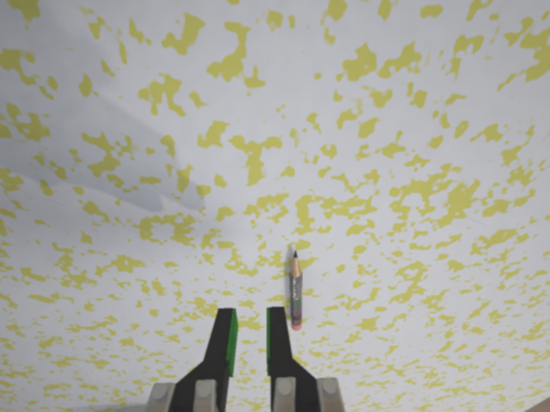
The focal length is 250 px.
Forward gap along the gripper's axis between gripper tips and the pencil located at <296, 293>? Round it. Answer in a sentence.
The pencil located at <296, 293> lies ahead of the gripper tips, along the gripper axis, by 2 inches.
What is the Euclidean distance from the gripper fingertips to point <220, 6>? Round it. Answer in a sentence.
Point <220, 6> is located 5 inches from the end effector's fingertips.
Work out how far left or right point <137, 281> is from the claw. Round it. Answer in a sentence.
Compared with the fingertips, point <137, 281> sits off to the side by 3 inches left.
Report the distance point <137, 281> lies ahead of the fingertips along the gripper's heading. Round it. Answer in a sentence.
The along-axis distance from the fingertips to point <137, 281> works out to 2 inches.
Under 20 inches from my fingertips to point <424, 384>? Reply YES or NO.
YES
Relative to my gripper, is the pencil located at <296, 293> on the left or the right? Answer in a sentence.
To reach the pencil located at <296, 293>, the hand has to go right.
